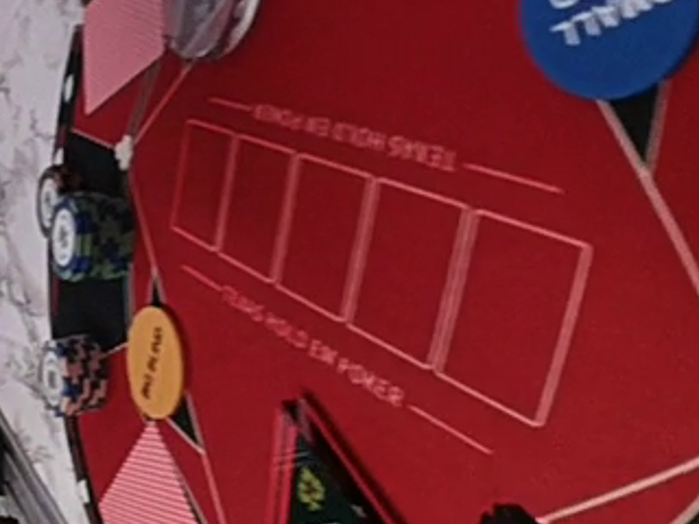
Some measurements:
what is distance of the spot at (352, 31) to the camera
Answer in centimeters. The camera is 22.4 centimeters from the spot at (352, 31).
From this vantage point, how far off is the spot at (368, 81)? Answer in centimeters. The depth is 22.0 centimeters.
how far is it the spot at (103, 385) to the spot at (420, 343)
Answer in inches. The distance is about 8.2 inches.
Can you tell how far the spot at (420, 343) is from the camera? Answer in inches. 8.1 inches or so.
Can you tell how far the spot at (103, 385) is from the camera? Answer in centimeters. The depth is 35.7 centimeters.
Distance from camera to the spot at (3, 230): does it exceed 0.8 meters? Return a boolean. false
